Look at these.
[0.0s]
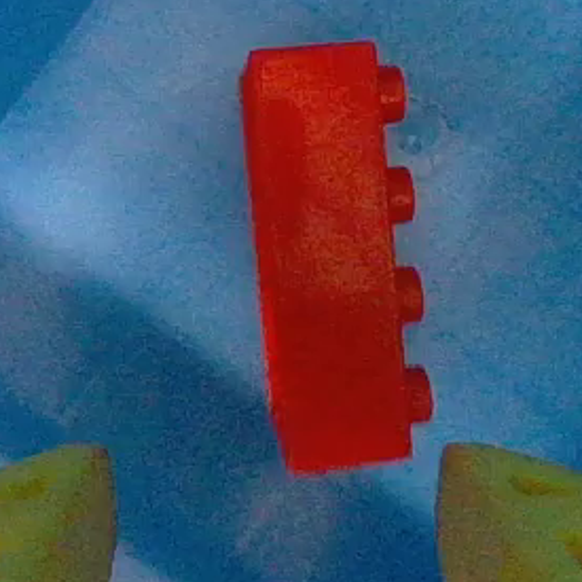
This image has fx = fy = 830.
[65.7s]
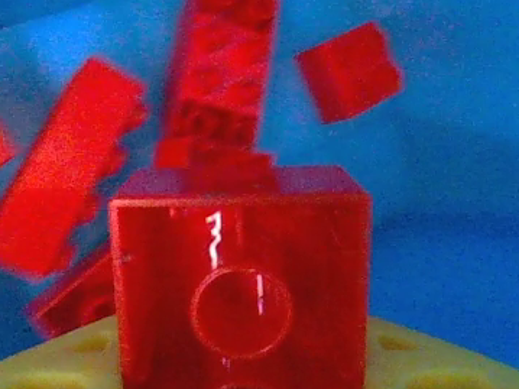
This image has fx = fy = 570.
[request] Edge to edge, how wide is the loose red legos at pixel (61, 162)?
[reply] 0.021 m
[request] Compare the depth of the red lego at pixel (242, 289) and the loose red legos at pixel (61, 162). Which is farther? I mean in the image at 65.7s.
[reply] The farther one is the loose red legos.
